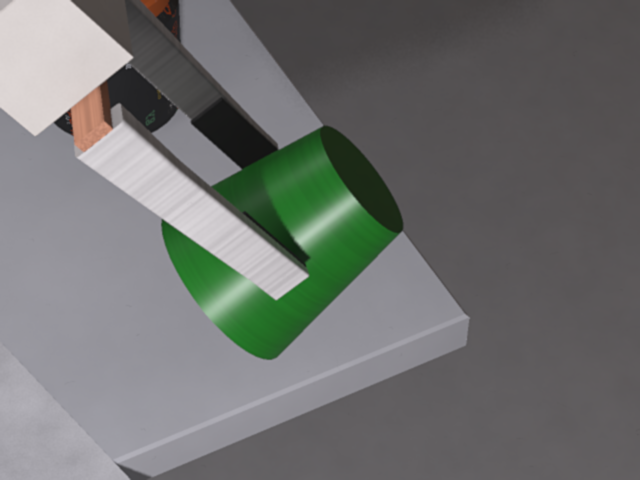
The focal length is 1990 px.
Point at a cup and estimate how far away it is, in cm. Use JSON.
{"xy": [306, 217], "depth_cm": 82.6}
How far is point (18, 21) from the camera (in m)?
0.73
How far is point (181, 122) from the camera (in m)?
1.24
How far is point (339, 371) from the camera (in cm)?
111.1
